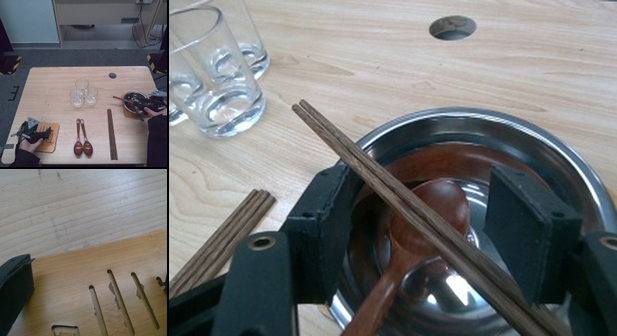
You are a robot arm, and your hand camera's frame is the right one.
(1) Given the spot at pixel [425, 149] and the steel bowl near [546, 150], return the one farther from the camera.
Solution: I'd go with the spot at pixel [425, 149].
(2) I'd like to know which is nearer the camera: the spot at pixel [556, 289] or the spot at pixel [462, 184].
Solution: The spot at pixel [556, 289] is closer to the camera.
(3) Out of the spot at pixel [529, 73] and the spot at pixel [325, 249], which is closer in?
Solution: That's the spot at pixel [325, 249].
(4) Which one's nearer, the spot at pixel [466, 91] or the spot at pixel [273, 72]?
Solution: The spot at pixel [466, 91] sits closer.
